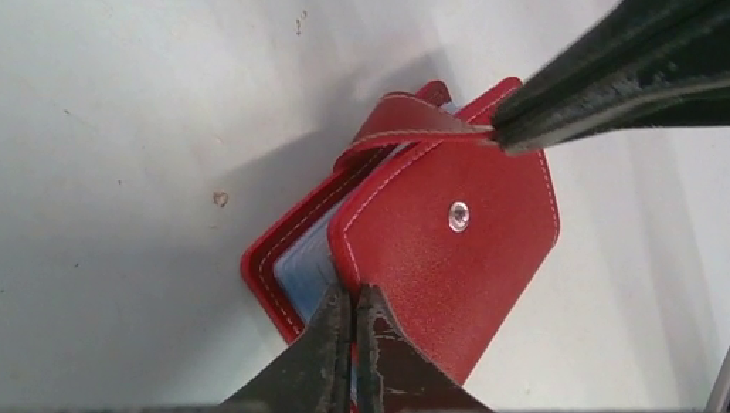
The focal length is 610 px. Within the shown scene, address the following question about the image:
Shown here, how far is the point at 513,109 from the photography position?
0.469 feet

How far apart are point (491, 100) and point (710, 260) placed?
1.073ft

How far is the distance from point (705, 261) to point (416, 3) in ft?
1.07

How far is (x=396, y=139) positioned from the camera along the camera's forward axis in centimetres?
15.0

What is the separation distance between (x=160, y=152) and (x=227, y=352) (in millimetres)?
49

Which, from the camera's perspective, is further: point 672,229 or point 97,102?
point 672,229

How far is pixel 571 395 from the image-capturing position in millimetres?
262

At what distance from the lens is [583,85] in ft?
0.42

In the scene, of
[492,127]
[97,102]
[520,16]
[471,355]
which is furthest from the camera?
[520,16]

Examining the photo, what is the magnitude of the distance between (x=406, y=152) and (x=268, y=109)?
0.04 m

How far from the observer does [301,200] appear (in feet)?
0.53

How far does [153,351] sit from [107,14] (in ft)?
0.24

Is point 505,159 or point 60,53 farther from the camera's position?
point 505,159

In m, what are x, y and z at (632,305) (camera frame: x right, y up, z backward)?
(0.143, -0.053, -0.323)

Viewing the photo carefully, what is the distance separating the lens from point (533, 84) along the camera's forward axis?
13.8 centimetres

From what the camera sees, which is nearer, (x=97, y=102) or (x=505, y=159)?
(x=97, y=102)

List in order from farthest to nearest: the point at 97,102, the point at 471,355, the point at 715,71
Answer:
1. the point at 471,355
2. the point at 97,102
3. the point at 715,71

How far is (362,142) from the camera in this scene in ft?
0.51

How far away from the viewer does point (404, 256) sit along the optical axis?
0.15m

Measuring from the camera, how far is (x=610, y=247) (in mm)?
309

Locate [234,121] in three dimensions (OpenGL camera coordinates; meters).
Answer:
(-0.032, 0.021, -0.152)

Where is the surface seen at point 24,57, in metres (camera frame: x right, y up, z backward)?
(-0.066, 0.029, -0.118)

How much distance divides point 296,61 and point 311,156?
0.03m
